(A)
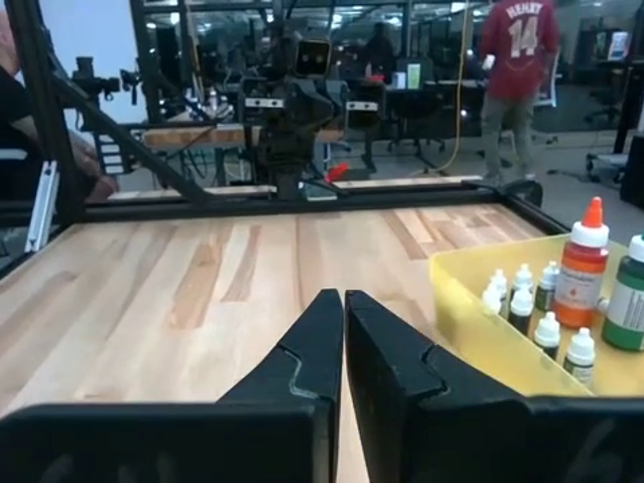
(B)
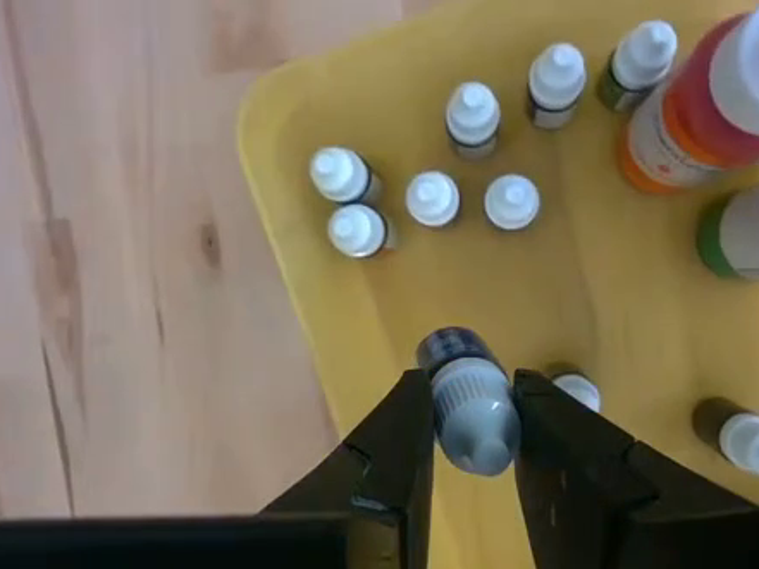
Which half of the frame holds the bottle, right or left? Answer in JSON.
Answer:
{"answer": "right"}
